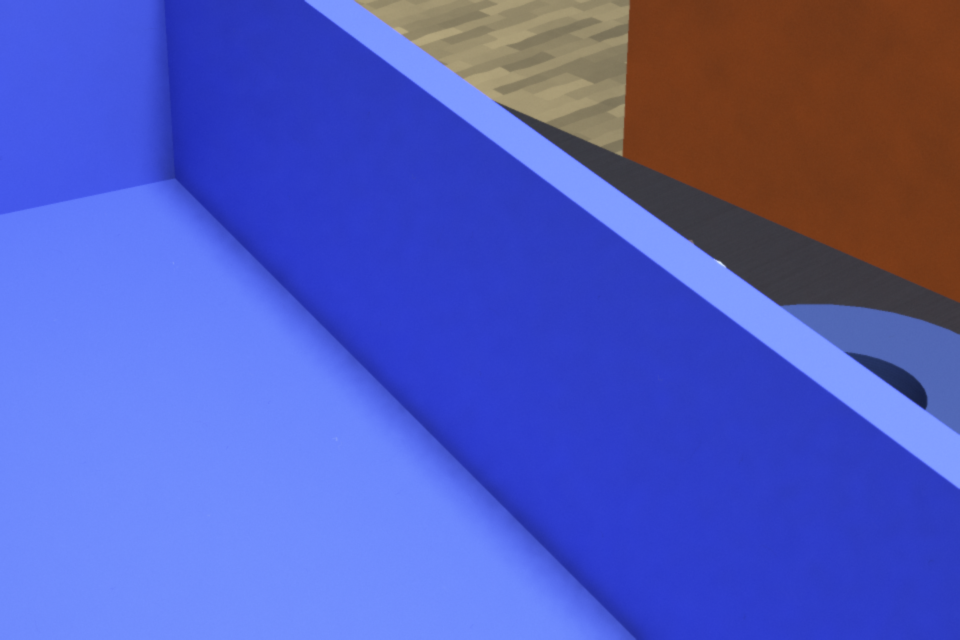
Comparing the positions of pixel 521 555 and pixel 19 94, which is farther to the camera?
pixel 19 94

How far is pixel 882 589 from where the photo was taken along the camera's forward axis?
12.09 inches

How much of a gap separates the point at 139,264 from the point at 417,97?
0.380 ft

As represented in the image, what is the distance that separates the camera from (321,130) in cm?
44.8

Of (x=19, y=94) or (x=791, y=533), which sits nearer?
(x=791, y=533)

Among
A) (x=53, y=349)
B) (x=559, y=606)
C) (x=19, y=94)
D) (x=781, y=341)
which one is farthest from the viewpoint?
(x=19, y=94)

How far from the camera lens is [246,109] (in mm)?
483

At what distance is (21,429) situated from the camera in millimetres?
434

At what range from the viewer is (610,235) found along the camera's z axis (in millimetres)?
353

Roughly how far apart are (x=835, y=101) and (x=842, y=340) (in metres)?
0.408

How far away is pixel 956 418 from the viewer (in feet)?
1.346

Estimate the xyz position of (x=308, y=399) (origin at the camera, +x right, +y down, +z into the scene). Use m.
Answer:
(-0.035, 0.016, 0.445)

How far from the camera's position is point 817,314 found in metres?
0.445

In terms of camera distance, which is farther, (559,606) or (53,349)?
(53,349)

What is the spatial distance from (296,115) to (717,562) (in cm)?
15.8

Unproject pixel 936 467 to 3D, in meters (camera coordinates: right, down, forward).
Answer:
(0.060, 0.019, 0.291)

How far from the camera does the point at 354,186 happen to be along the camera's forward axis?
1.443ft

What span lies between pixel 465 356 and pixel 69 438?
0.081 m

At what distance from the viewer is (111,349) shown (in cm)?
46.2

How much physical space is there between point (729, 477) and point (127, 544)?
0.396ft

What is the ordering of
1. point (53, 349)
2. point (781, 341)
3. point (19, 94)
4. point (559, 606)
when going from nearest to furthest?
point (781, 341) < point (559, 606) < point (53, 349) < point (19, 94)

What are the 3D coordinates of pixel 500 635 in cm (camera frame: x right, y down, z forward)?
(0.4, 5.4, 37.7)
